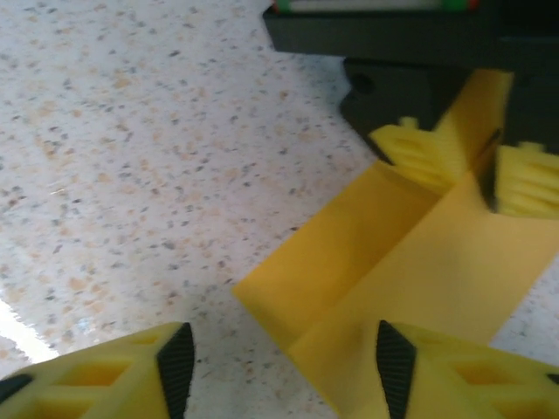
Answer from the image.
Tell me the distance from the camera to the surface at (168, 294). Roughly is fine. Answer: Maybe 5 inches.
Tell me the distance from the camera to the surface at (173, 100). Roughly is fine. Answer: Maybe 5 inches.
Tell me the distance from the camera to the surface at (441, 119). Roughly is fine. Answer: Maybe 3 inches.
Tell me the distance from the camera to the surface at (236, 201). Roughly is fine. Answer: Maybe 5 inches.
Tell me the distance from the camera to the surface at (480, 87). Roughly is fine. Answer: Maybe 3 inches.
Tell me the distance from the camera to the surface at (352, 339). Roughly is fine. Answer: Maybe 4 inches.
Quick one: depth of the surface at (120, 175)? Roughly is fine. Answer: It's 5 inches away.
